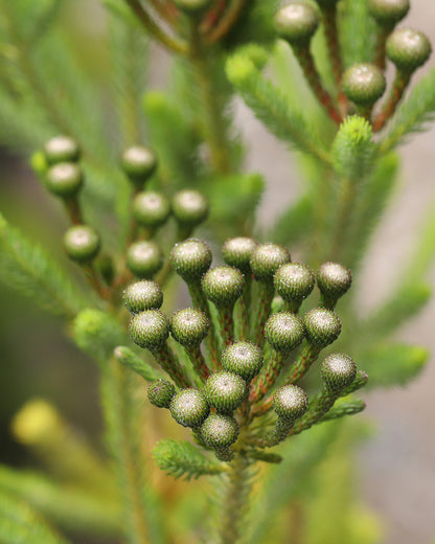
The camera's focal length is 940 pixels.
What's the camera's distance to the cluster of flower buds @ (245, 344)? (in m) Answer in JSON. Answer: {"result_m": 0.221}
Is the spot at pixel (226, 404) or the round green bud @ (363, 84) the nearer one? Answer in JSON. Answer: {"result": "spot at pixel (226, 404)"}
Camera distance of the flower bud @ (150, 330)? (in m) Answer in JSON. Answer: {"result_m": 0.224}
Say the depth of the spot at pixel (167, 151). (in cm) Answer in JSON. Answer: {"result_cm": 32.6}
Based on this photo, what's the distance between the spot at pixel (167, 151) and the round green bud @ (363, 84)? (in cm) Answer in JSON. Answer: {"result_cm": 9.7}
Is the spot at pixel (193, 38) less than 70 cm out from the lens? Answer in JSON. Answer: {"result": true}
